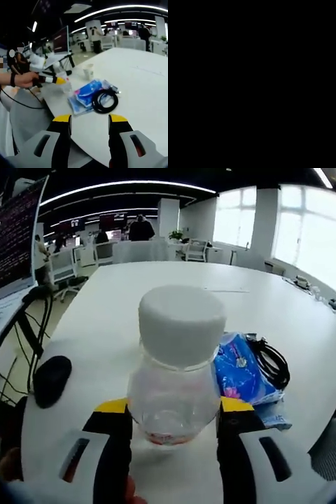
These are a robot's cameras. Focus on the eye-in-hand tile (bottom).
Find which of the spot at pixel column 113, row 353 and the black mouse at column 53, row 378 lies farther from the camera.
The spot at pixel column 113, row 353 sits farther back.
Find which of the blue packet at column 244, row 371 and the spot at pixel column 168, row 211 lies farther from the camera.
The spot at pixel column 168, row 211 sits farther back.
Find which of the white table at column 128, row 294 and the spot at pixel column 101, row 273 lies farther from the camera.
The spot at pixel column 101, row 273 sits farther back.
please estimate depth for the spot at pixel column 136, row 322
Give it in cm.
34.4 centimetres, roughly.
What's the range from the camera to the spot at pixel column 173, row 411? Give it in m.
That's 0.072 metres.
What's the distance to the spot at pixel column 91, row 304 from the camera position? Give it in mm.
About 418 millimetres.
